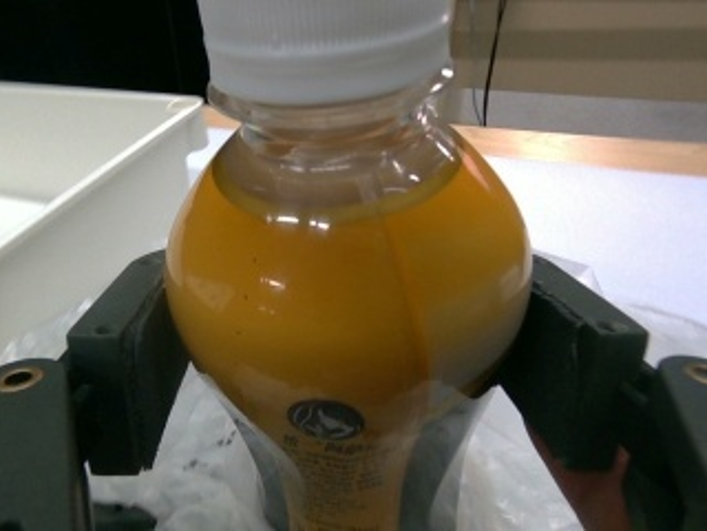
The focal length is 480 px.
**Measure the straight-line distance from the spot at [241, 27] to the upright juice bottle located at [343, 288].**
Looks like 1.4 inches.

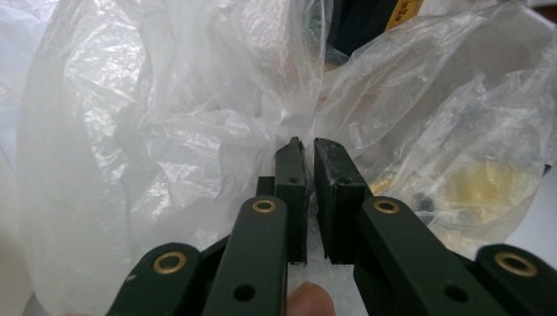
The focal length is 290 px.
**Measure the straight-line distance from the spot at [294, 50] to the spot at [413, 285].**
Looks like 5.6 inches.

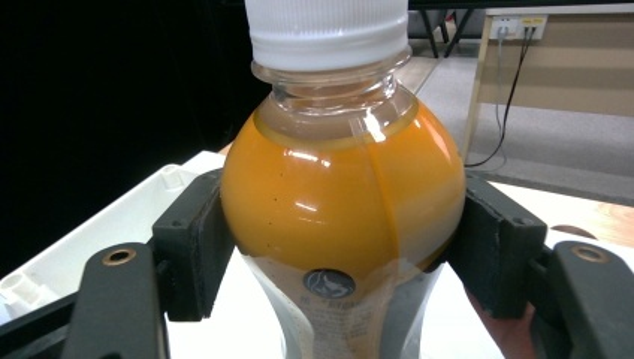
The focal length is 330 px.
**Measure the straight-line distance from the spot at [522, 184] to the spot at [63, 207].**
Looks like 69.2 inches.

